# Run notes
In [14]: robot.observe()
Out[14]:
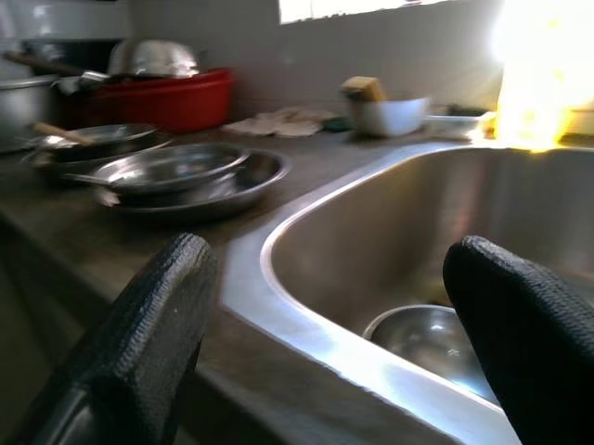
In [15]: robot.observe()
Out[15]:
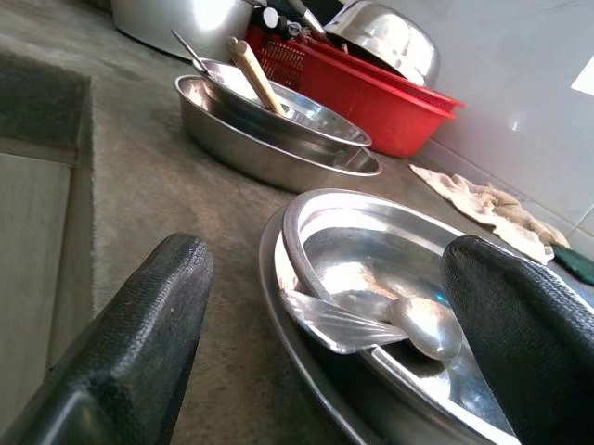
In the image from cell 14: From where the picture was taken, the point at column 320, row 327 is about 0.196 meters away.
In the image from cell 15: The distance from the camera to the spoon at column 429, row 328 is 0.167 meters.
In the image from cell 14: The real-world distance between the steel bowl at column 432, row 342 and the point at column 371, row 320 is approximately 0.075 meters.
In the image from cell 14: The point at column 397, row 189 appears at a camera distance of 0.476 meters.
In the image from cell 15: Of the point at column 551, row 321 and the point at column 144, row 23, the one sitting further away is the point at column 144, row 23.
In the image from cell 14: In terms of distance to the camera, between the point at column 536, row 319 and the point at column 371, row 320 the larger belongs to the point at column 371, row 320.
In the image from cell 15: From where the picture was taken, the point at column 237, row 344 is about 0.137 meters away.
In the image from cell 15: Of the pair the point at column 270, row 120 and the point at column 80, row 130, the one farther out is the point at column 80, row 130.
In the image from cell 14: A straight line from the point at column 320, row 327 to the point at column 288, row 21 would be 0.758 meters long.
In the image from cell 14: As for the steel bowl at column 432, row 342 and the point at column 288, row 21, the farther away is the point at column 288, row 21.
